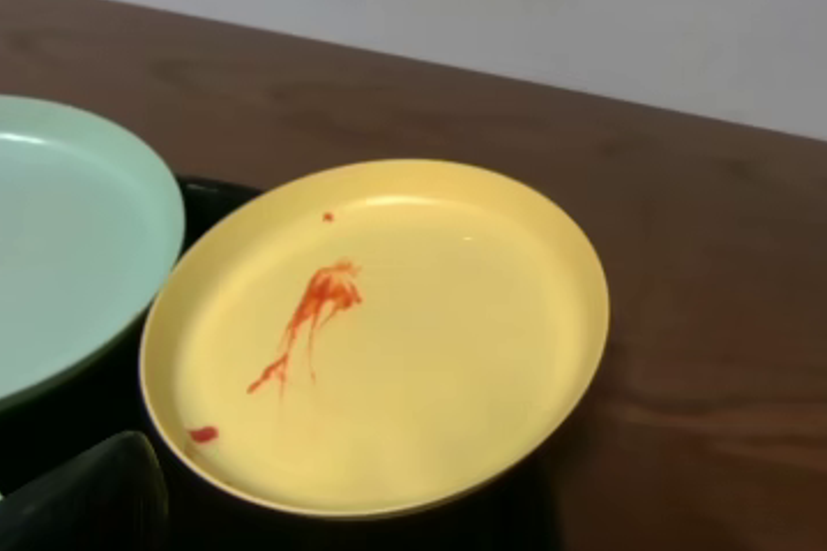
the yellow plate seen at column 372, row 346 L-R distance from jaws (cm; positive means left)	+5.7
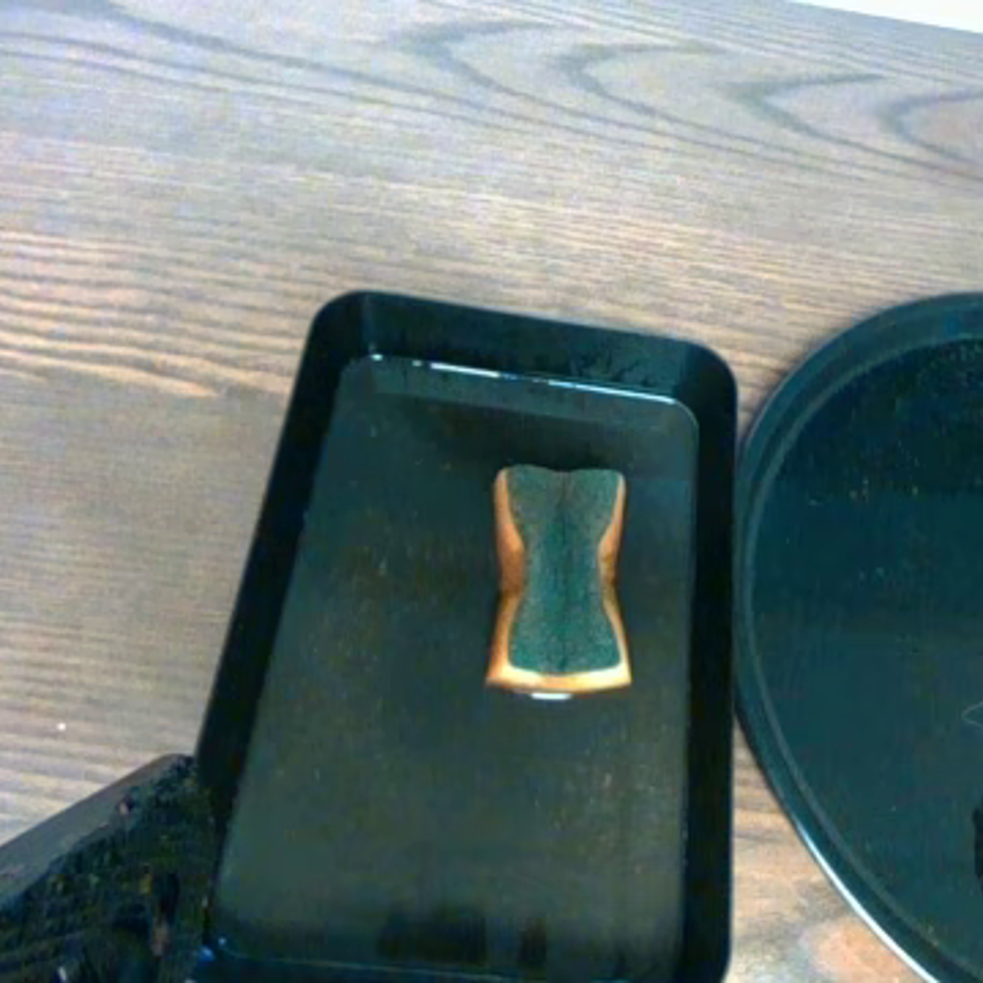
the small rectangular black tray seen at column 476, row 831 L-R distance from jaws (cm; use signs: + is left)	+4.5
